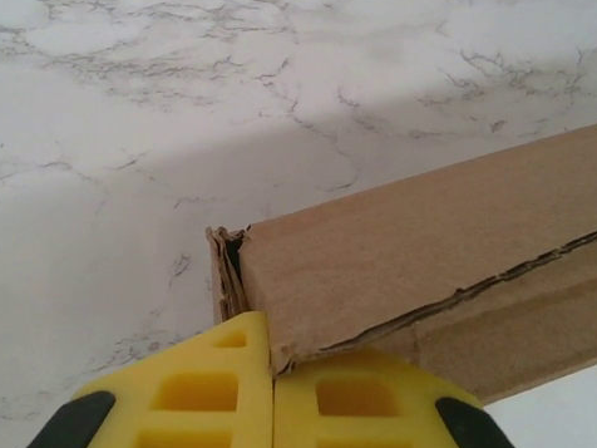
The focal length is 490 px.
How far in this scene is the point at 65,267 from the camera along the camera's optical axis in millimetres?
260

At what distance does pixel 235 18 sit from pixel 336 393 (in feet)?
1.05

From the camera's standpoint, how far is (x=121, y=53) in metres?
0.32

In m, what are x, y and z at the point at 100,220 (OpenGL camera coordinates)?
(-0.112, 0.002, -0.272)

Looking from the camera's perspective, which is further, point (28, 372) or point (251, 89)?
point (251, 89)

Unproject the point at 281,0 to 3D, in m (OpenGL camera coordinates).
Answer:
(-0.012, 0.164, -0.350)

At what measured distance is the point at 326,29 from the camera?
34.5 cm

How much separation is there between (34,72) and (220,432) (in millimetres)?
316

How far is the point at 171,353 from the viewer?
0.249 ft

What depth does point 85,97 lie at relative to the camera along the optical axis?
299 mm

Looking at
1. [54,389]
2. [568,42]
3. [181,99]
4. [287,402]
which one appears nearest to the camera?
[287,402]

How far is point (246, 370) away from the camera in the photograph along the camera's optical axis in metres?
0.07

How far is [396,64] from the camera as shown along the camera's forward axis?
341 millimetres

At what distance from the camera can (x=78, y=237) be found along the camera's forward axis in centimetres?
26.6

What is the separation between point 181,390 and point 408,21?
0.35 meters

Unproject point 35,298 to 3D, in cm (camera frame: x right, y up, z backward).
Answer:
(-13.8, -3.9, -25.2)

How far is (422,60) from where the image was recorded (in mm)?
345

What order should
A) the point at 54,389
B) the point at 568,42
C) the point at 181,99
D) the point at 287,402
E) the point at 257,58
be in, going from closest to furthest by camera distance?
the point at 287,402
the point at 54,389
the point at 181,99
the point at 257,58
the point at 568,42

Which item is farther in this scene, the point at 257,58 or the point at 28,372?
the point at 257,58

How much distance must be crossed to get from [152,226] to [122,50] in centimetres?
12.9

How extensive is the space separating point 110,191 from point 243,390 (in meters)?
0.24

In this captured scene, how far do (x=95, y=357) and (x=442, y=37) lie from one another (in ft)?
1.02

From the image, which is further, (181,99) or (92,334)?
(181,99)
